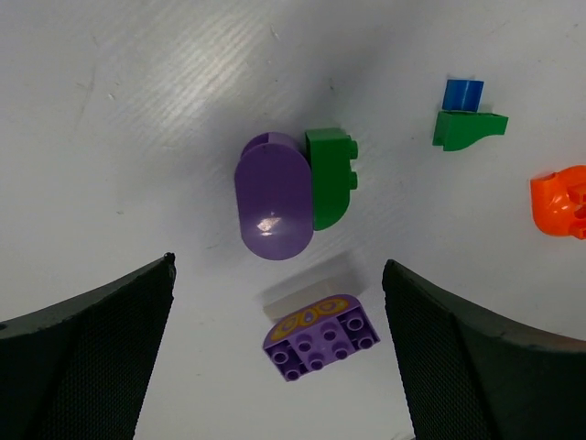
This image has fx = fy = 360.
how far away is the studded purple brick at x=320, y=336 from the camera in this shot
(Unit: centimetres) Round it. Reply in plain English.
The studded purple brick at x=320, y=336 lies at roughly 20 cm from the camera.

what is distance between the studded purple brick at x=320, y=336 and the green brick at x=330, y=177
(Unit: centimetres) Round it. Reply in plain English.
The Euclidean distance from the studded purple brick at x=320, y=336 to the green brick at x=330, y=177 measures 9 cm.

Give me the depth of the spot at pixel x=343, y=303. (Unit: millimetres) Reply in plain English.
From where the picture was taken, the spot at pixel x=343, y=303 is about 208 mm away.

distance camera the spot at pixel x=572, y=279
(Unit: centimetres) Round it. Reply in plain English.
The range from the camera to the spot at pixel x=572, y=279 is 25 cm.

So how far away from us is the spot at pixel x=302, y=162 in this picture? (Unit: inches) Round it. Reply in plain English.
The depth of the spot at pixel x=302, y=162 is 7 in.

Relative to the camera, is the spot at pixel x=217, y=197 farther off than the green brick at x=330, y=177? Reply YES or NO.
YES.

